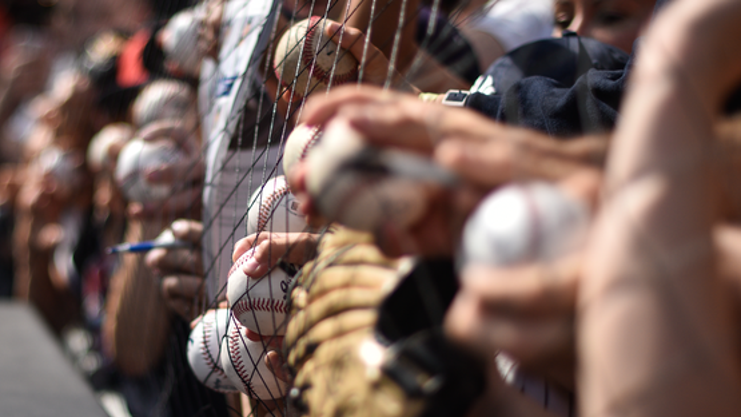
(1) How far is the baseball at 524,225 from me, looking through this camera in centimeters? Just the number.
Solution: 57.3
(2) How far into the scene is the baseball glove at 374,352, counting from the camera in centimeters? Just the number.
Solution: 64.5
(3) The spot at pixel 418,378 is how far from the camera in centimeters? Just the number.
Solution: 62.0
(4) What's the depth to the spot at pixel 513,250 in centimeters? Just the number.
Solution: 57.1
